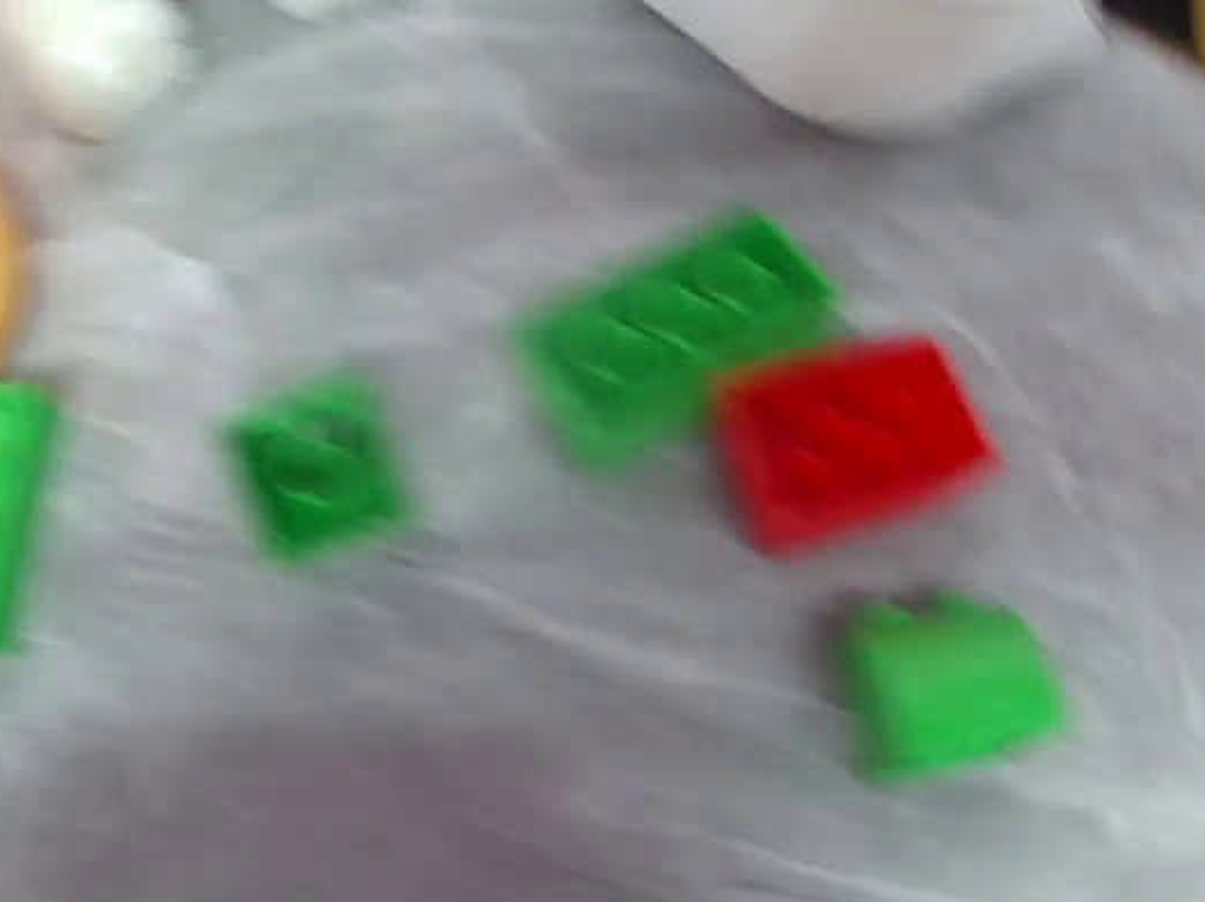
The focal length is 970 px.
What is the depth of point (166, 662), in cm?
18.5
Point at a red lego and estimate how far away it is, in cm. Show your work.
Location: (841, 438)
Opposite edges: (727, 477), (966, 397)
Span in pixels = √((966 − 727)² + (477 − 397)²) = 252 px
True span ≈ 5.2 cm
Depth = focal length × true span ÷ span in pixels = 970 × 5.2 ÷ 252 = 20.0 cm
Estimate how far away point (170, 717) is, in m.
0.180
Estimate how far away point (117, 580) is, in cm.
19.2
